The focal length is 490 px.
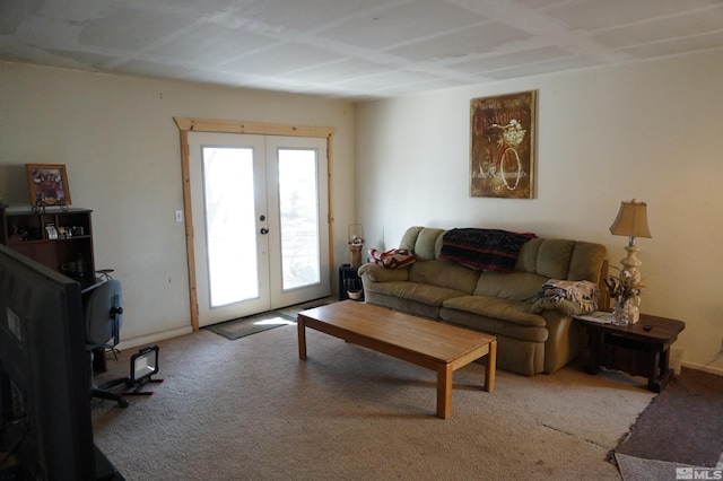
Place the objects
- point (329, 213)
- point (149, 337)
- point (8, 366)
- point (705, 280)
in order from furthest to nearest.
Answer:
point (329, 213) > point (149, 337) > point (705, 280) > point (8, 366)

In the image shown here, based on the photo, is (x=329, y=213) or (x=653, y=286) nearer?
(x=653, y=286)

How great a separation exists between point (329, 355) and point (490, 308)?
1.39 metres

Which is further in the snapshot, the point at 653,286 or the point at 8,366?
the point at 653,286

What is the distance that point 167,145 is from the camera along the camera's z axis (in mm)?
4512

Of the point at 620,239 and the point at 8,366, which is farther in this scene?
the point at 620,239

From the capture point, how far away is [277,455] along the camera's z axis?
2.70 meters

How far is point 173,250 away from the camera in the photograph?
4641 mm

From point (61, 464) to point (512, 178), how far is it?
4478 mm

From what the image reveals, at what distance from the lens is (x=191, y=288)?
4793mm

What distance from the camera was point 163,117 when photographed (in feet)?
14.6

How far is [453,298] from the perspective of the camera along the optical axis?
425 cm

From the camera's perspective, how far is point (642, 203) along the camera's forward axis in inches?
141

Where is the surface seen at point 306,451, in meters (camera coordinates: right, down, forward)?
(-0.31, 1.18, 2.73)

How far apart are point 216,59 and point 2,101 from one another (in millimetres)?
1647

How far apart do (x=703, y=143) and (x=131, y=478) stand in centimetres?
433

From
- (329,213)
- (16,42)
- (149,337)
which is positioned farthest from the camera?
(329,213)

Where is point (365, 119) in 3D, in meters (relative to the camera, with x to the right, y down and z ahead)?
(0.05, -1.49, 5.98)

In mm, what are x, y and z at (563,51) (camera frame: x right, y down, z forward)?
(1435, -1346, 3461)

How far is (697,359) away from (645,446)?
4.80ft

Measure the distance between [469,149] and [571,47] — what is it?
5.49 feet

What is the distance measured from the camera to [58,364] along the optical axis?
0.66 metres

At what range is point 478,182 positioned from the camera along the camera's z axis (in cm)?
491
